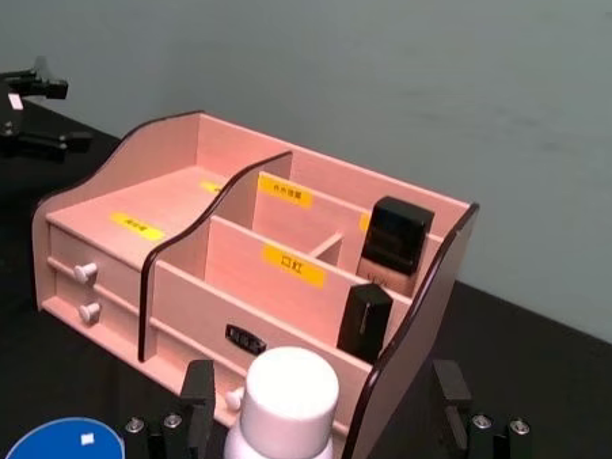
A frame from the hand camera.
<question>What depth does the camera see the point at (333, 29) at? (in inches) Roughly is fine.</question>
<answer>23 inches or so.</answer>
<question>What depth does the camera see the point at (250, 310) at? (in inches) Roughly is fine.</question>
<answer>13 inches or so.</answer>
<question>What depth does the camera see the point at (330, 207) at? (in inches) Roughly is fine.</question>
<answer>16 inches or so.</answer>
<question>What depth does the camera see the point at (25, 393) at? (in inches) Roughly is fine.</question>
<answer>14 inches or so.</answer>
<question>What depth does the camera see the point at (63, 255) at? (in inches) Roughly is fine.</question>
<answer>16 inches or so.</answer>
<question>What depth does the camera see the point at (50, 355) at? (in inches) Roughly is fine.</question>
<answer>15 inches or so.</answer>
